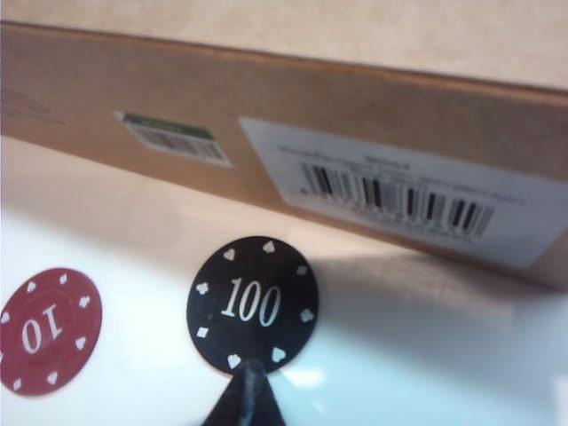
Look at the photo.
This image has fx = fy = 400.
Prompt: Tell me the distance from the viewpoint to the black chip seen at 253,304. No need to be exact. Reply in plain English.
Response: Looks like 11 centimeters.

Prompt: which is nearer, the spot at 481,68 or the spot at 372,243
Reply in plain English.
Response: Going with the spot at 481,68.

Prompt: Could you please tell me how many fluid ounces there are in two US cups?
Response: There are 16 US fluid ounces in two US cups.

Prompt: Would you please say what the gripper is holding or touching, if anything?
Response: The gripper doesn't appear to be holding anything, though its dark tip is at or very near the edge of the chip marked 100.

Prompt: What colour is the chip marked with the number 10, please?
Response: Dark red

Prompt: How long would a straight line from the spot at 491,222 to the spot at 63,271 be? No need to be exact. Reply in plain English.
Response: My estimate is 13 centimeters.

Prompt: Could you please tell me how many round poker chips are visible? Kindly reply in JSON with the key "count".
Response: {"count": 2}

